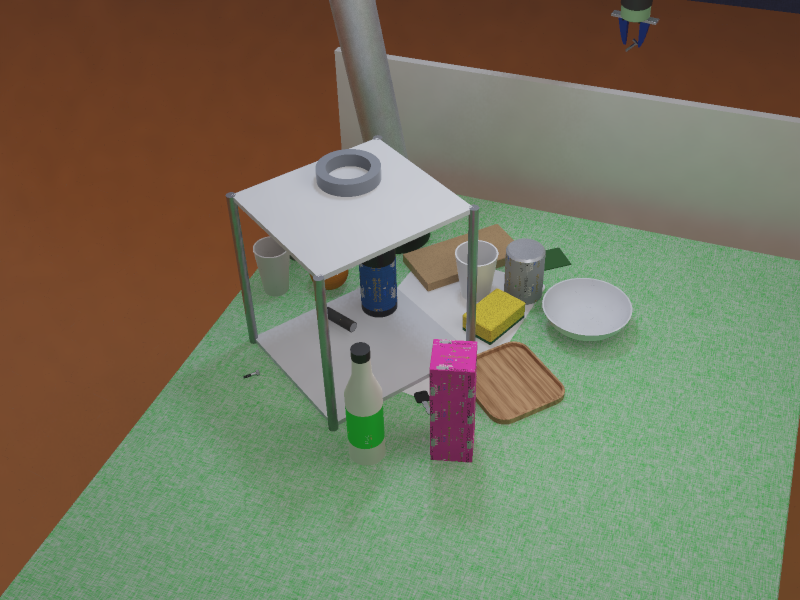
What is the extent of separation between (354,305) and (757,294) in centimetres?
77.5

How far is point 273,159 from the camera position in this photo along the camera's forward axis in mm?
3503

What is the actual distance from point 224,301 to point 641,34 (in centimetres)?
142.4

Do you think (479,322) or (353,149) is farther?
(479,322)

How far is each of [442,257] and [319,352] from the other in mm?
349

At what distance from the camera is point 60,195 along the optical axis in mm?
3366

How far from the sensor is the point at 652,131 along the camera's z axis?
2050mm

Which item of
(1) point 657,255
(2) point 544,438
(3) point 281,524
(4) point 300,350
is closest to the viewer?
(3) point 281,524

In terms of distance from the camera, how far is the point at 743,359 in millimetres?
1815

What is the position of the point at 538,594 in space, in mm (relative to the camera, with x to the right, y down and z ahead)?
(199, 423, 1456)

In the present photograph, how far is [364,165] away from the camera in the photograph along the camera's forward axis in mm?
1721

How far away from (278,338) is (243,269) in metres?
0.171

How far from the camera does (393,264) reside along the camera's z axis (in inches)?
72.98

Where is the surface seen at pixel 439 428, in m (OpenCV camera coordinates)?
(0.062, 0.203, 1.603)

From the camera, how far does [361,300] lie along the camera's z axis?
1.920 m

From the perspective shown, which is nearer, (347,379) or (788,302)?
(347,379)

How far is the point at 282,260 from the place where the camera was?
192.7cm
